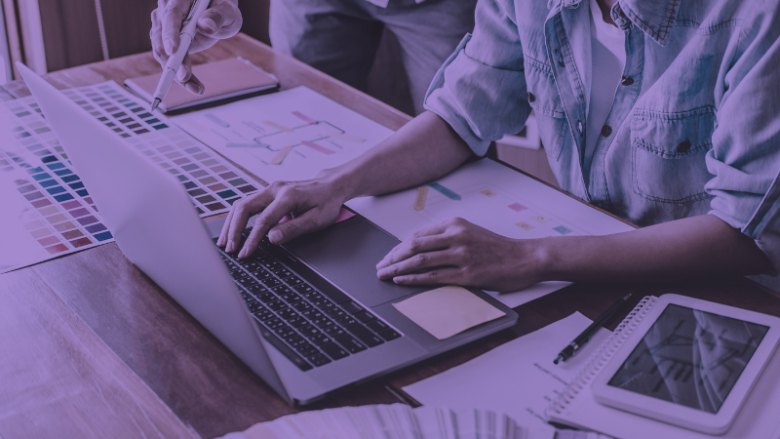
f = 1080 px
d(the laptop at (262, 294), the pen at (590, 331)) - 12 in
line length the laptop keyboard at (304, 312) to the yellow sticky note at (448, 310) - 5 in
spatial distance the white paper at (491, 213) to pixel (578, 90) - 7 in
